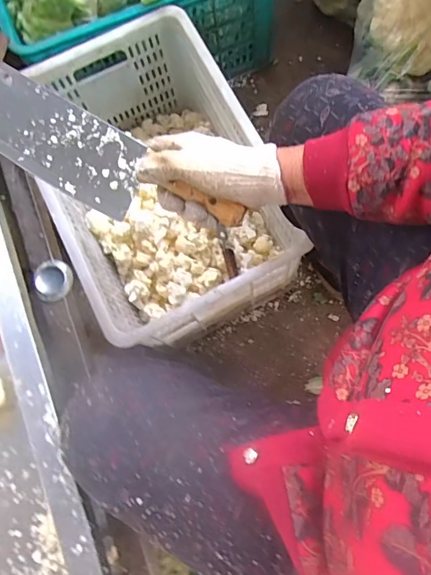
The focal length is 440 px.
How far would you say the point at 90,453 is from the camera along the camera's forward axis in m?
0.41

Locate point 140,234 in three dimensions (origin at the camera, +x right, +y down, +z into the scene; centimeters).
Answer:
(-13.5, -9.7, 82.3)

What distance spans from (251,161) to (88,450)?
0.31 m

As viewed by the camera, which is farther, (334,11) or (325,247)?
(334,11)

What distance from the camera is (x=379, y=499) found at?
23.1 centimetres

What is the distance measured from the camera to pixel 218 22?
2.944 ft

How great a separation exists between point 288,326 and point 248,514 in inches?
21.48

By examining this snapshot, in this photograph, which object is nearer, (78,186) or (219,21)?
(78,186)

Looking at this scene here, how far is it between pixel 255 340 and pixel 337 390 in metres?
0.52

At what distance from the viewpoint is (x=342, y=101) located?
0.45m

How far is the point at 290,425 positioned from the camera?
446mm

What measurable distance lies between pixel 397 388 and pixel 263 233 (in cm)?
65.7

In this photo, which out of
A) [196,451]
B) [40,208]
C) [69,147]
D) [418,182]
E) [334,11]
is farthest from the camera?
[334,11]

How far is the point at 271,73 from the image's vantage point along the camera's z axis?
104.3cm

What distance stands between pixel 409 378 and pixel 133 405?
268 mm

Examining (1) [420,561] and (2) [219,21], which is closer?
(1) [420,561]

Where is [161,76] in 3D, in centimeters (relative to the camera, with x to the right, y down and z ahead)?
(-10.9, -43.8, 91.9)

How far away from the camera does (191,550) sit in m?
0.40

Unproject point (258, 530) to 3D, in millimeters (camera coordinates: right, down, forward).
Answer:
(39, 211, 385)

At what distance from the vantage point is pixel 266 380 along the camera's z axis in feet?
2.89

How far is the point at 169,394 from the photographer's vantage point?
444mm

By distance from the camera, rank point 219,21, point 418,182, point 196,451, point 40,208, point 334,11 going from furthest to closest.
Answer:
point 334,11, point 219,21, point 40,208, point 196,451, point 418,182

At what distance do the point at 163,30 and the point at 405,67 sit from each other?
444 millimetres
